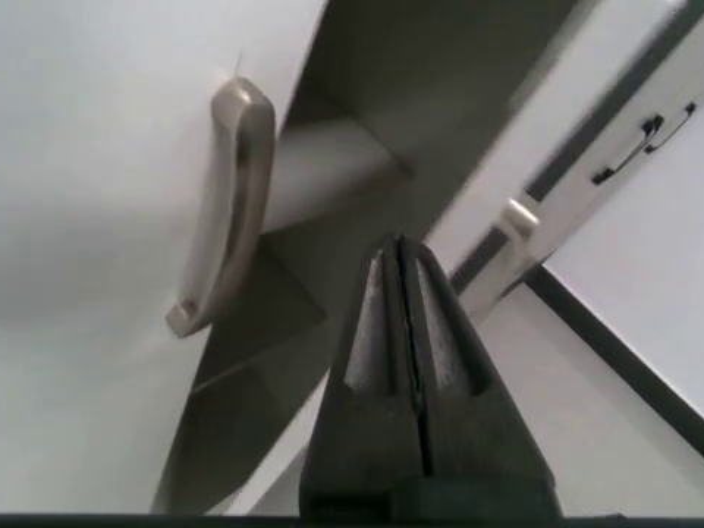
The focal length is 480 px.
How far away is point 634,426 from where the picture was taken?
1.207 meters

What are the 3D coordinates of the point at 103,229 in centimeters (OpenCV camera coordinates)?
(-7.5, -1.0, 14.3)

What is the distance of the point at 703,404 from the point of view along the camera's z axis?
3.942 ft

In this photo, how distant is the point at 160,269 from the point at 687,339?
1.443m

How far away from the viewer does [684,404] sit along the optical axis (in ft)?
3.997

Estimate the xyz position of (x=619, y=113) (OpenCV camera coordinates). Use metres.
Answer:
(0.324, -0.183, 0.577)

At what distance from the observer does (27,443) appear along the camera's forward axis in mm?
188

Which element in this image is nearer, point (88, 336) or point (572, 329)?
point (88, 336)

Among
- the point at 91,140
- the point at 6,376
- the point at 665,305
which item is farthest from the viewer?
the point at 665,305

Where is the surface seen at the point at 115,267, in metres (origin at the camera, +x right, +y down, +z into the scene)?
(-0.078, 0.001, 0.156)

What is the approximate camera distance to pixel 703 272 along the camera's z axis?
3.882ft

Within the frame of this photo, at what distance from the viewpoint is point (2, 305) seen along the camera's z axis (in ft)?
0.443

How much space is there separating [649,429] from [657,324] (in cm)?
27.4

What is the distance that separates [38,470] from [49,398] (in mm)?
55

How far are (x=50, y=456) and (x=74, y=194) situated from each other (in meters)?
0.143

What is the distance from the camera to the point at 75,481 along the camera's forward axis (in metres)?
0.239

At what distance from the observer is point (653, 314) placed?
127.6 centimetres

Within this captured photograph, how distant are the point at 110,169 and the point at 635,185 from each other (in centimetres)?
136.9

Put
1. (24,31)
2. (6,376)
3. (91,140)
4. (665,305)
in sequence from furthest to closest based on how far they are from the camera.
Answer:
(665,305)
(6,376)
(91,140)
(24,31)

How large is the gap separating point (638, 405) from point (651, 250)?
41.0 cm

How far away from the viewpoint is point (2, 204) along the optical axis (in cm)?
11.6

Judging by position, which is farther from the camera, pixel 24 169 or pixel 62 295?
pixel 62 295

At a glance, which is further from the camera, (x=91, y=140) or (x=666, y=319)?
(x=666, y=319)
